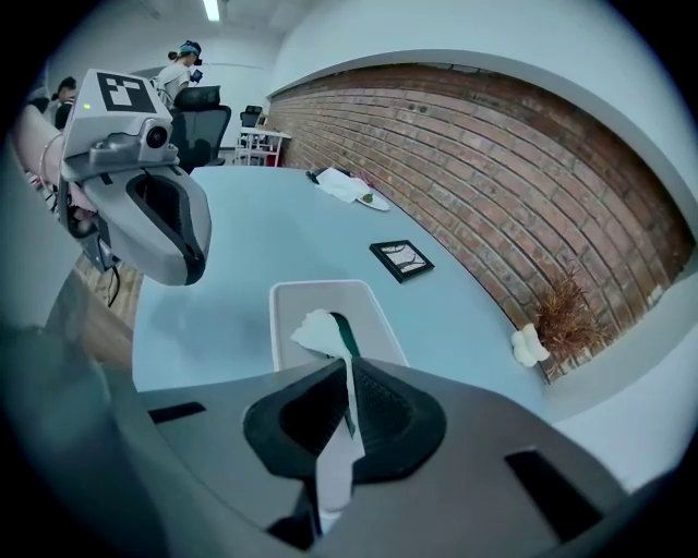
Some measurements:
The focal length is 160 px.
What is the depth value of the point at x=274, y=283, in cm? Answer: around 23.8 centimeters
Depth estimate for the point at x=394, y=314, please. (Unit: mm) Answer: around 277 millimeters
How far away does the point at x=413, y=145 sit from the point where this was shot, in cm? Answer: around 57.9 centimeters
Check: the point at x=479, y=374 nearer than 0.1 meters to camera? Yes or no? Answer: no
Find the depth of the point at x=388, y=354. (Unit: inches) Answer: around 6.4 inches
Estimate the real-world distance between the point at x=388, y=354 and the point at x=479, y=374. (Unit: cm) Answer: around 25.2 centimeters
